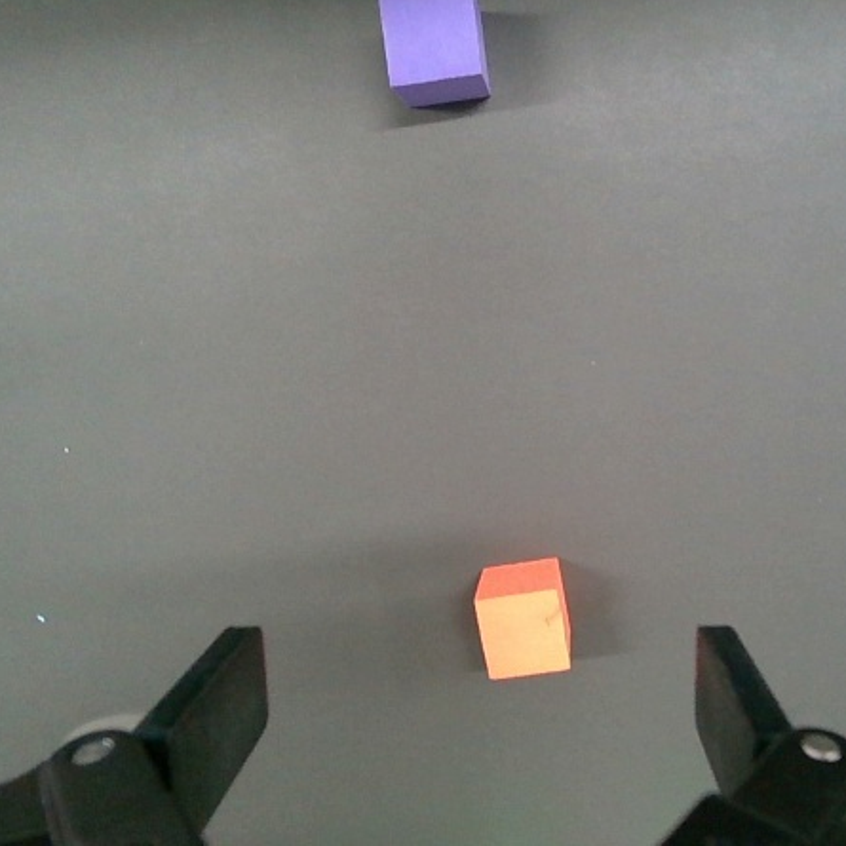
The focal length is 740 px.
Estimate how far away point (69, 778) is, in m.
0.100
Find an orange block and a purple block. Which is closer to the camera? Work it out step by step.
Orange block: pixel (523, 618), depth: about 52.8 cm
Purple block: pixel (430, 40), depth: about 47.1 cm
Depths: 47.1 < 52.8
Answer: purple block
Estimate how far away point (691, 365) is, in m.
0.550
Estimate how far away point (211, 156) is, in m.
0.548
